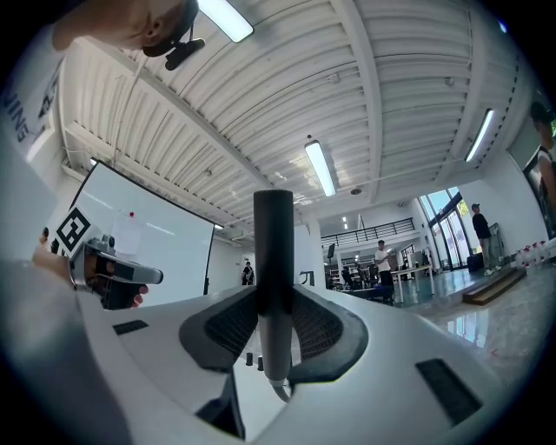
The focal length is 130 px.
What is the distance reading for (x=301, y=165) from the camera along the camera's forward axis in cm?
214.7

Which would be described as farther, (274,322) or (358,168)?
(358,168)

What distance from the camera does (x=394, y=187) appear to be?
2.50 m

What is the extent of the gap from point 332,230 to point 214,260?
5754 mm

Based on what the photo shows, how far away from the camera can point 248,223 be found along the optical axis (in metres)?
4.31

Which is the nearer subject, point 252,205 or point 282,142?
point 282,142

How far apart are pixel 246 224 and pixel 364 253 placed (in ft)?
20.26

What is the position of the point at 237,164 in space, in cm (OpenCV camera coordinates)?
(-62.0, -86.2, 186.7)

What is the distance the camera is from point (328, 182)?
2.02 meters

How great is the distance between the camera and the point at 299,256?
4.13 metres

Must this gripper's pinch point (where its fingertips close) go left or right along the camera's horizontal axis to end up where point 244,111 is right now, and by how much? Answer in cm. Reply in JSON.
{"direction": "left", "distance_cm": 40.4}

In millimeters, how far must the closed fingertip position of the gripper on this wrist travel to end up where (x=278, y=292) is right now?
20

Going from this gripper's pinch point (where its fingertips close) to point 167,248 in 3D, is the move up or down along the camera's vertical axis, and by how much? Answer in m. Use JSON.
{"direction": "down", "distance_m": 0.178}

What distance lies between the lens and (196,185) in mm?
2514

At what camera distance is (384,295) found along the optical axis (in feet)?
5.82

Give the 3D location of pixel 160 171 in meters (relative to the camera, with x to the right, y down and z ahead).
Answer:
(-2.373, -0.996, 2.021)

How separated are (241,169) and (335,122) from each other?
4.993ft

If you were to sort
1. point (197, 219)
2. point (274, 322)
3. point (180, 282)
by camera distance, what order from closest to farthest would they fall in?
point (274, 322), point (180, 282), point (197, 219)

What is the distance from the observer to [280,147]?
5.958ft

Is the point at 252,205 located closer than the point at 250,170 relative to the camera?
No

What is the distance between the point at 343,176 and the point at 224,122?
2206 mm

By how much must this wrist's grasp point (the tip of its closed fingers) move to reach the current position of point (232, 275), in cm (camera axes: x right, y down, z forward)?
(-188.1, 221.0, 491.1)

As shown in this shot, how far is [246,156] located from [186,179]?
144.4 cm

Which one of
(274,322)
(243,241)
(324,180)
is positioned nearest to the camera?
(274,322)

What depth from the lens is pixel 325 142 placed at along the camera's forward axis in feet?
5.57

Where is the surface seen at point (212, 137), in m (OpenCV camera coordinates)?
(-0.854, -1.082, 1.433)

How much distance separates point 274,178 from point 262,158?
0.51 m
